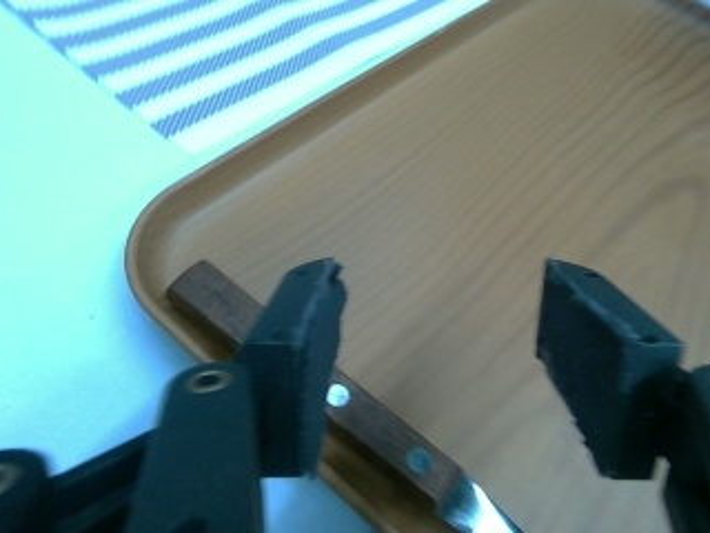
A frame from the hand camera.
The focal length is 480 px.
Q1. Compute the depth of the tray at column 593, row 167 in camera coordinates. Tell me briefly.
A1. Somewhere near 21.2 centimeters.

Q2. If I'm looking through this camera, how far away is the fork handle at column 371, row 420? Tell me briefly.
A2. Approximately 12.7 centimeters.

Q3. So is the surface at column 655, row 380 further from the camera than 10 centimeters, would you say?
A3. no

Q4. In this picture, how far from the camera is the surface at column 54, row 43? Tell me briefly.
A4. Roughly 22.2 centimeters.

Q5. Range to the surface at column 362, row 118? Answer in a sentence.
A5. It's about 21.1 centimeters away.

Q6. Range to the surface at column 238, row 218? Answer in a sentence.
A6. It's about 17.5 centimeters away.

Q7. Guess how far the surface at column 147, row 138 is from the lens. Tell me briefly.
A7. 19.8 centimeters, roughly.

